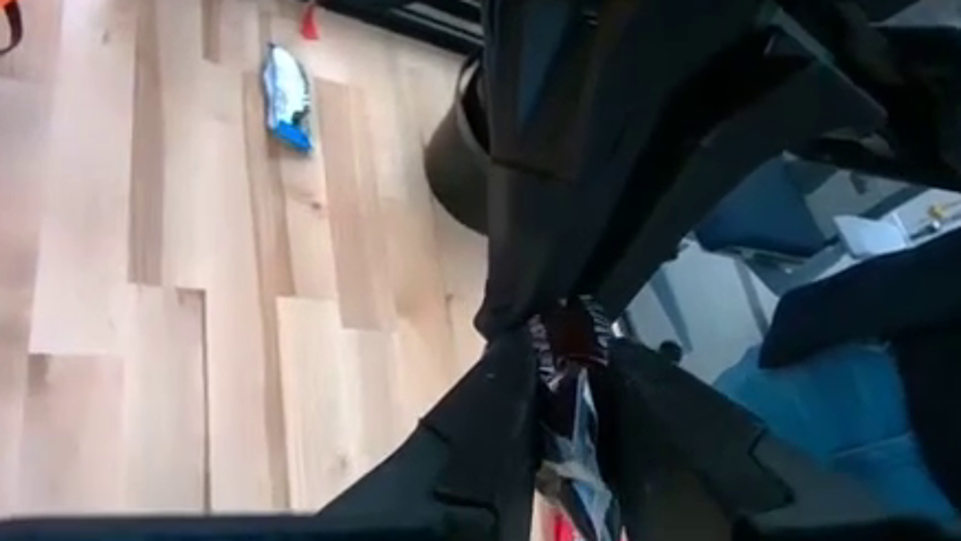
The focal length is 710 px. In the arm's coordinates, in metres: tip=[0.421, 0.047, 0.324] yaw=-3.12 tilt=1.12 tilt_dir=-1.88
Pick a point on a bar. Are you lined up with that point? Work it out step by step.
Bar: at (572, 432)
Spot straight below the gripper: below the image
Offset right in the image: about -0.006 m
Offset up in the image: about -0.015 m, ignoring height (the point only appears above the landing spot because of the viewpoint)
Image right, in the arm's axes = (cos(yaw), sin(yaw)) = (cos(-3.12), sin(-3.12)) = (-1.000, -0.022)
Image up, in the arm's axes = (-sin(yaw), cos(yaw)) = (0.022, -1.000)
Move = offset right * image right + offset up * image up = -0.006 * (-1.000, -0.022) + (-0.015) * (0.022, -1.000) = (0.006, 0.015) m
Goal = tip + move = (0.421, 0.047) + (0.006, 0.015) = (0.427, 0.062) m
Distance to move = sqrt(0.006^2 + 0.015^2) = 0.016 m
Lined up (within 0.02 m)? 0.016 < 0.02, so yes
